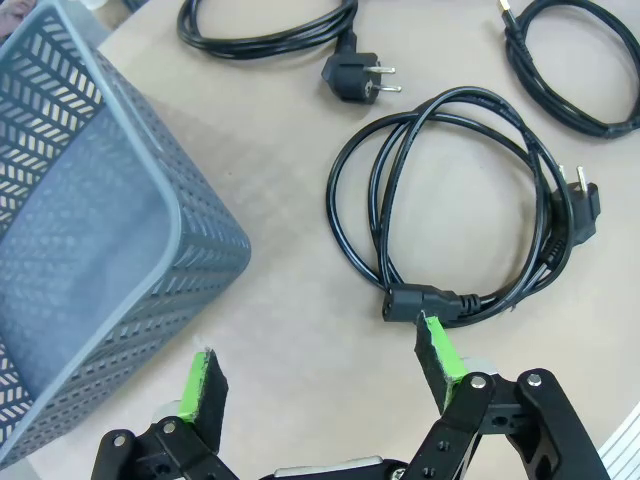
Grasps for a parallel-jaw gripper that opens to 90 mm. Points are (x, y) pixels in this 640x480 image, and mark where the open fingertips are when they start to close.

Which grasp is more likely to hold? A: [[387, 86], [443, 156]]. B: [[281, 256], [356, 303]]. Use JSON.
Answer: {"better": "A", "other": "misses"}

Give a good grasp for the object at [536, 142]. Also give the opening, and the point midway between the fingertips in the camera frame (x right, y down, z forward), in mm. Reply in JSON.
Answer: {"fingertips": [[397, 100], [432, 150]], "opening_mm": 43, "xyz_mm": [64, -83, 236]}

